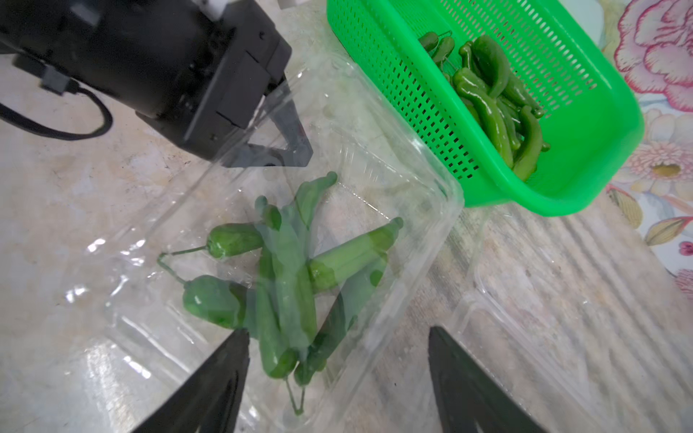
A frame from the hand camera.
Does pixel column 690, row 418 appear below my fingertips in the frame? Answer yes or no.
Yes.
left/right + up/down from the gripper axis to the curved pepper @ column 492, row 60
Move 17.2 cm to the right and 10.4 cm up.
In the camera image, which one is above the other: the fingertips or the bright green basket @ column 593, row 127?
The bright green basket @ column 593, row 127 appears above the fingertips in the camera image.
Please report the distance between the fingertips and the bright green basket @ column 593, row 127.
38.7 cm.
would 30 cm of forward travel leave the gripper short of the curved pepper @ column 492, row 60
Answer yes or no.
No
